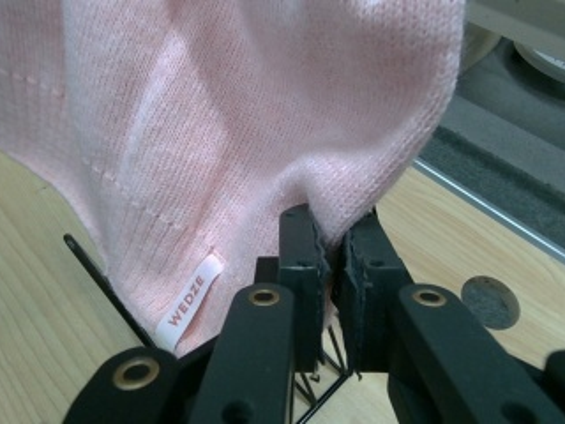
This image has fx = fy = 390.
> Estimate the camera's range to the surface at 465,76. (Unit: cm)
150.5 cm
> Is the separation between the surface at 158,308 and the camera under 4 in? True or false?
False
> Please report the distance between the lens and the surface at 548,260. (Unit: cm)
35.1 cm
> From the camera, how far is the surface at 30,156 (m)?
0.189 m
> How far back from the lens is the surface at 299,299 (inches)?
3.1 in
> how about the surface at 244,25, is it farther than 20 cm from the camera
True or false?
False
